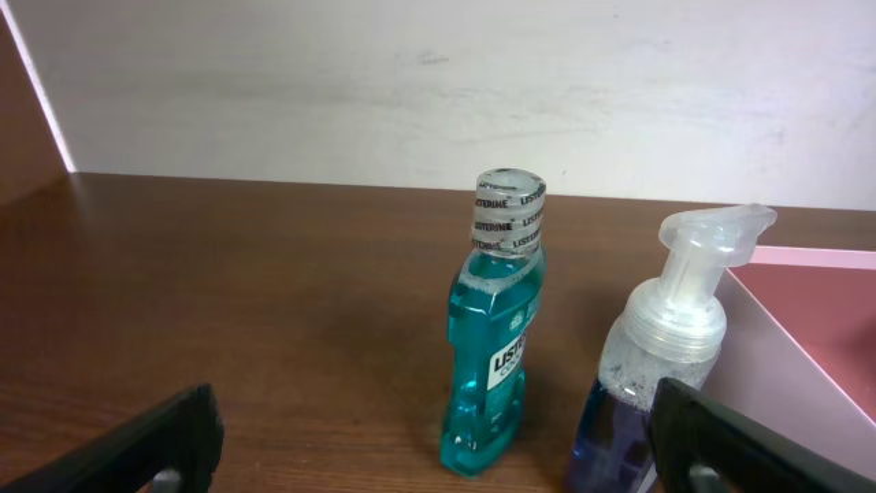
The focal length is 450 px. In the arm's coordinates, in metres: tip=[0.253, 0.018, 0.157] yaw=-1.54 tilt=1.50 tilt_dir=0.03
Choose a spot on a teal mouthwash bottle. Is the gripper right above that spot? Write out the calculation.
Teal mouthwash bottle: pixel (497, 282)
Spot straight below the gripper: below the picture
Gap right in the picture: about 0.028 m
Gap up in the picture: about 0.099 m
Picture right, in the arm's axes = (cos(yaw), sin(yaw)) = (cos(-1.54), sin(-1.54)) = (0.031, -1.000)
Picture up, in the arm's axes = (-sin(yaw), cos(yaw)) = (1.000, 0.031)
Move = gap right * picture right + gap up * picture up = 0.028 * (0.031, -1.000) + 0.099 * (1.000, 0.031) = (0.100, -0.025) m
Goal = tip + move = (0.253, 0.018) + (0.100, -0.025) = (0.353, -0.007) m
Distance to move = sqrt(0.100^2 + (-0.025)^2) = 0.103 m
Lined up (within 0.02 m)? 0.103 >= 0.02, so no
